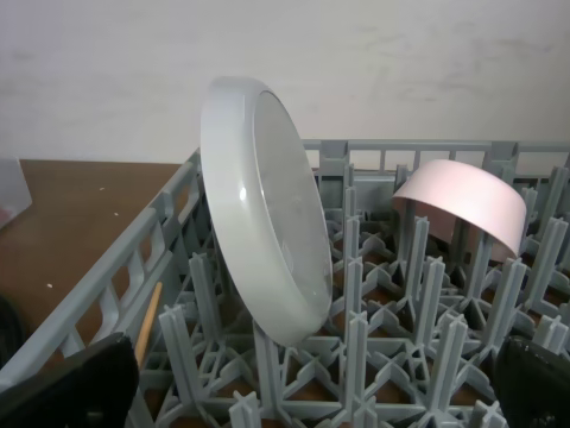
- The bare white wall located at 118,60 is how far from the camera? Answer in cm. Tell me briefly.
- I'd estimate 60.5 centimeters.
- hey which is further back, the surface at 5,144 or the surface at 209,119
Tell me briefly.
- Probably the surface at 5,144.
- So how far away from us is the surface at 496,251 in this picture? Answer in cm. Tell me briefly.
- The camera is 34.0 centimeters from the surface at 496,251.
- How far away from the viewer does the surface at 324,51 sit? Answer in cm. Tell me briefly.
- It's roughly 54.4 centimeters from the lens.
- camera to the surface at 37,356 distance pls
Answer in cm. Tell me briefly.
- Depth: 19.6 centimeters.
- Find the difference in distance from the camera, the surface at 39,50 versus the surface at 534,320. Answer in cm. Tell me briefly.
- Close to 31.3 centimeters.
- Based on this photo, what's the distance between the bare white wall located at 118,60 and the surface at 496,251? Answer in cm. Tell me briefly.
- About 58.5 centimeters apart.
